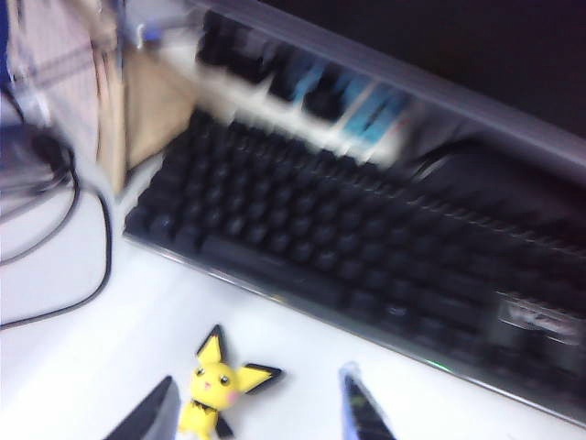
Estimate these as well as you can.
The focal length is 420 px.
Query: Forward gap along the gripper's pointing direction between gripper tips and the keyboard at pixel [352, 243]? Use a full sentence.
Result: Projected onto the approach axis, the distance from the fingertips to the keyboard comes to 197mm.
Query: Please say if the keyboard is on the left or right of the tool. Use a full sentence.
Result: The lateral correction needed for the keyboard is to the right.
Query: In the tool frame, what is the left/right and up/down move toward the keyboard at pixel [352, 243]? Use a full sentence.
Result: To center the keyboard at pixel [352, 243] on the tool axis, the gripper moves 46mm right and 99mm down.
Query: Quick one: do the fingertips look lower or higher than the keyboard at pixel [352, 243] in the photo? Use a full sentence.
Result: The fingertips are lower in the photo.
